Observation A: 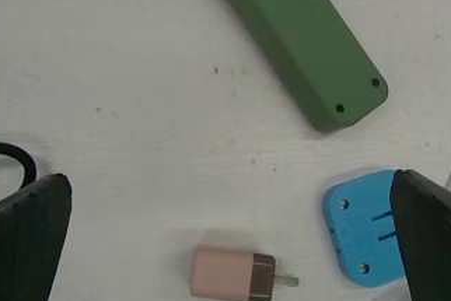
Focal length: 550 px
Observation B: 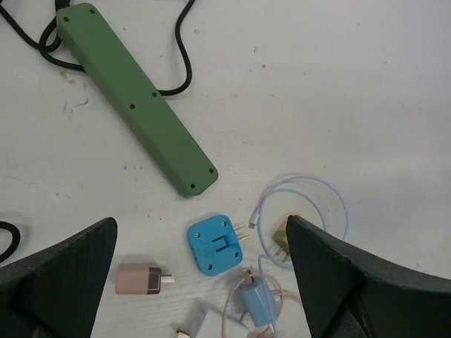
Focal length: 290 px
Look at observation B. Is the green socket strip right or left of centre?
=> left
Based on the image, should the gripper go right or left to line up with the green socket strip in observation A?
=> right
